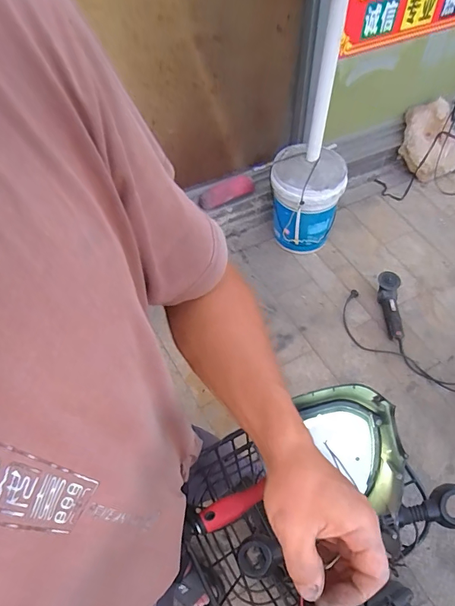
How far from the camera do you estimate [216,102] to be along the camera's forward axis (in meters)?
1.579

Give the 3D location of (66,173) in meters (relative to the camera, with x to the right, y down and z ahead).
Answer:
(-0.078, -0.058, 0.229)

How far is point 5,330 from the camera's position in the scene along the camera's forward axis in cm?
20.1

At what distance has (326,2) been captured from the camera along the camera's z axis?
1.364 meters

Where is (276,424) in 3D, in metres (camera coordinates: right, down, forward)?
(0.038, 0.095, 0.295)

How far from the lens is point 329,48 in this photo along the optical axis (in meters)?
1.402

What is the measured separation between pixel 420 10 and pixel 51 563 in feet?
6.577

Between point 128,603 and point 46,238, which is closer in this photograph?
point 46,238

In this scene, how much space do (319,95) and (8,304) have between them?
148.1 cm

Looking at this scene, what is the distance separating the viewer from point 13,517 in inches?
8.33

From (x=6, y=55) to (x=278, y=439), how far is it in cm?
25.2

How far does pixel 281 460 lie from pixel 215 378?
0.098 meters

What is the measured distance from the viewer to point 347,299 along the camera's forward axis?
5.297 ft

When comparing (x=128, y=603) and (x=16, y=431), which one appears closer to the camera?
(x=16, y=431)

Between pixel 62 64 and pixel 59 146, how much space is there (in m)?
0.035

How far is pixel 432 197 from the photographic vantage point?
1889mm

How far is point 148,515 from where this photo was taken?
0.353 meters

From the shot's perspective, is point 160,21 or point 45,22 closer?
point 45,22

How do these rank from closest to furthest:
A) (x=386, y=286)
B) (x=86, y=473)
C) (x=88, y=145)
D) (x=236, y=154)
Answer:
1. (x=88, y=145)
2. (x=86, y=473)
3. (x=386, y=286)
4. (x=236, y=154)

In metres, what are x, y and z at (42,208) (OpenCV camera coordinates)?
(-0.086, -0.039, 0.216)

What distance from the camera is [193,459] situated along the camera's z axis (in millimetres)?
549

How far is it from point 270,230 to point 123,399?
157.5cm

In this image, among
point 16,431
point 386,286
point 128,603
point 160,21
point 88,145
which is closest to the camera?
point 16,431
